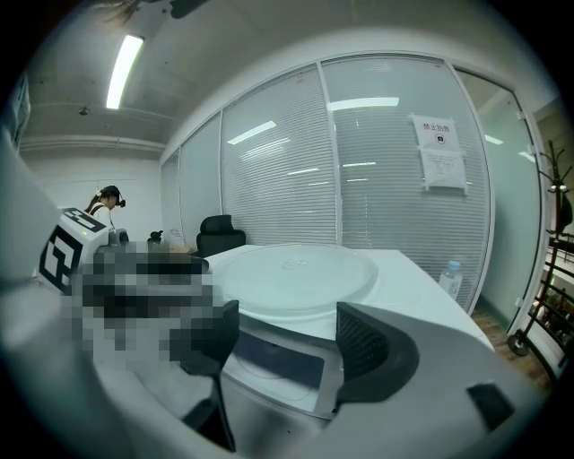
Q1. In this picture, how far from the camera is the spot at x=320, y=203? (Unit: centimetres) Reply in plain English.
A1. The depth is 82.0 centimeters.

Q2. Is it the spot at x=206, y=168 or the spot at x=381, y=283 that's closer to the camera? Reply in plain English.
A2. Looks like the spot at x=381, y=283.

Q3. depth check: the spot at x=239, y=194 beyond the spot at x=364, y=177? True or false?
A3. true

